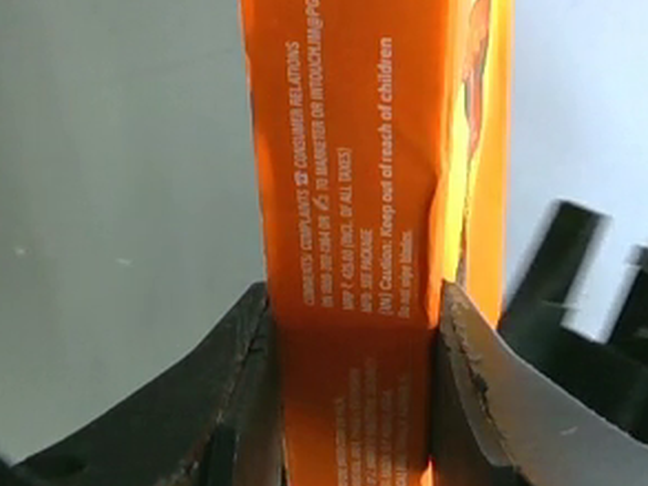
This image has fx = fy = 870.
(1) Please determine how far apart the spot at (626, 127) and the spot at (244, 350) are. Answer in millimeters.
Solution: 747
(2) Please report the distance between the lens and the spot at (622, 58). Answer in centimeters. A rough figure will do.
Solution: 77
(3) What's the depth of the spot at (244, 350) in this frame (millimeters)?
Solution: 109
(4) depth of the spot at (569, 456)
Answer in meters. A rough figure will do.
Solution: 0.08
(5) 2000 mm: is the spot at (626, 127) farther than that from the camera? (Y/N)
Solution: N
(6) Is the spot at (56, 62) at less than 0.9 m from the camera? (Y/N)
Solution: Y
